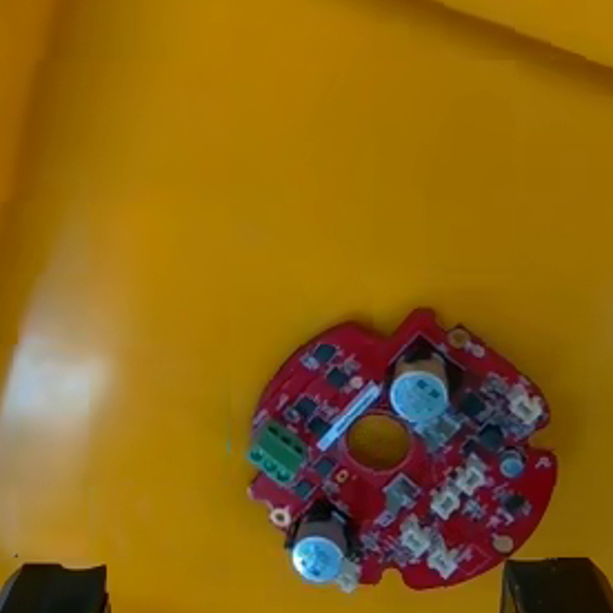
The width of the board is 8.3 centimeters.
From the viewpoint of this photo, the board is 26.9 centimeters away.
